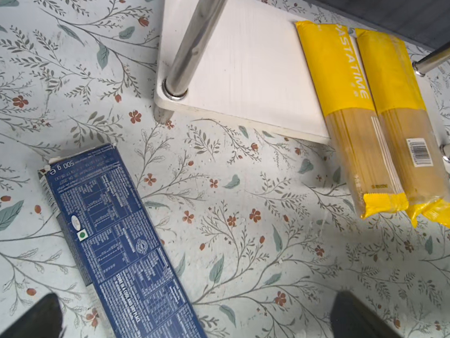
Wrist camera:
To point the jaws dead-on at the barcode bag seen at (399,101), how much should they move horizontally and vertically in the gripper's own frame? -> The sideways and vertical offset from the gripper's axis to the barcode bag seen at (399,101) is 30.4 cm to the right and 3.6 cm down.
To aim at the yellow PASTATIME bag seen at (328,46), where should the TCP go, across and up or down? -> 19.6 cm to the right and 3.3 cm up, roughly.
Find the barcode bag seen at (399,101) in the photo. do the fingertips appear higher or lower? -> In the photo, the fingertips appear lower than the barcode bag seen at (399,101).
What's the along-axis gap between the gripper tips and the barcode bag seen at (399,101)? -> 32.9 cm more.
